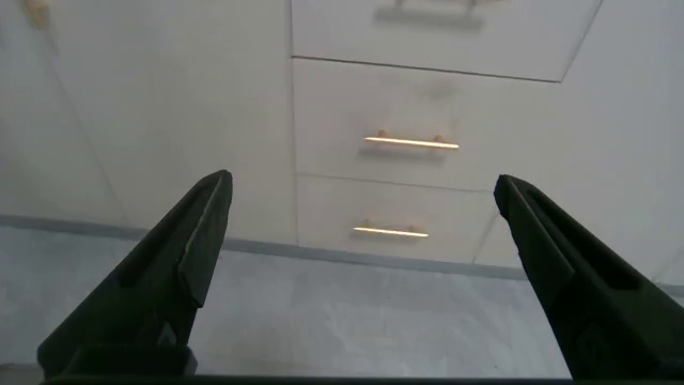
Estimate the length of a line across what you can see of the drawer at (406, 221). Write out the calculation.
Real span ≈ 39.6 cm
Edge pixels: (298, 210), (484, 229)
Span in the image = √((484 - 298)² + (229 - 210)²) = 187 px
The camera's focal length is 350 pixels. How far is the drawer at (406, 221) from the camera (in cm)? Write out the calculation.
Distance from the camera = focal length × real span / span in the image = 350 × 39.6 / 187 = 74.1 cm
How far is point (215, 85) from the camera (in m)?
0.549
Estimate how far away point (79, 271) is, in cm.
82.2
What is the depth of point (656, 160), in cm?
58.5
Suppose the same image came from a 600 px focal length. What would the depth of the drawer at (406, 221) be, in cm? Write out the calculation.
Distance from the camera = focal length × real span / span in the image = 600 × 39.6 / 187 = 127.1 cm
